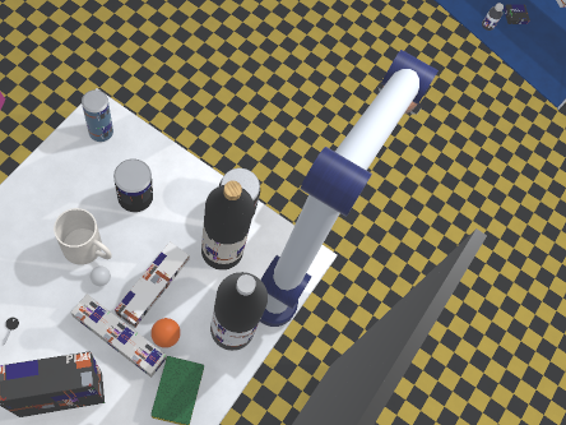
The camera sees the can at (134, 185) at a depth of 1.39 metres.
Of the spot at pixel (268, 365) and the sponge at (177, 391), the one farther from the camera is the spot at pixel (268, 365).
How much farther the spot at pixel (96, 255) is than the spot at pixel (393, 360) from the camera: 0.36 metres.
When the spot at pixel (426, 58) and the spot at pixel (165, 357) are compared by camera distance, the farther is the spot at pixel (426, 58).
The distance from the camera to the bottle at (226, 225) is 1.25 metres.
